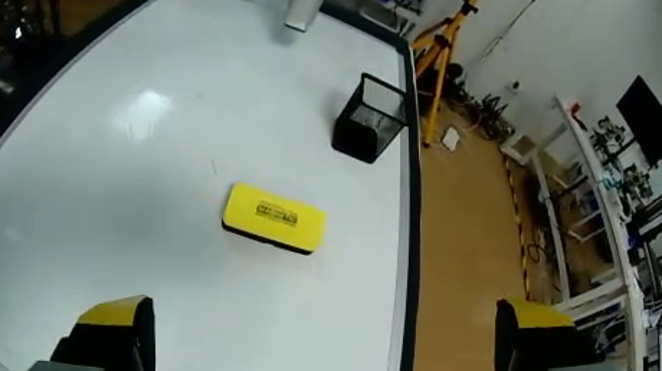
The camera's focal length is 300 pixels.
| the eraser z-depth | 12.5 in. |
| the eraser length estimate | 4.4 in. |
